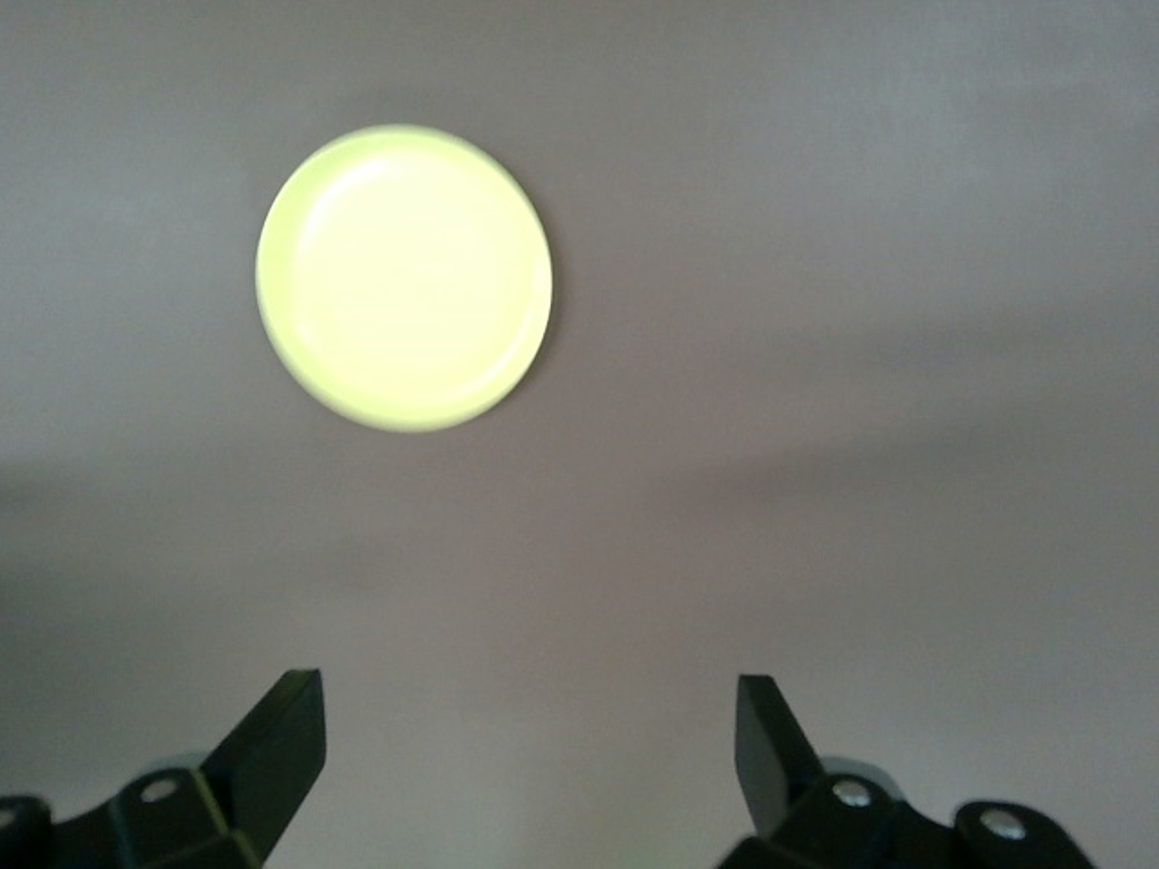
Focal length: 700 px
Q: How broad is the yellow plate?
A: Roughly 7.2 inches.
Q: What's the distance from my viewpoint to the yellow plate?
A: Roughly 17.6 inches.
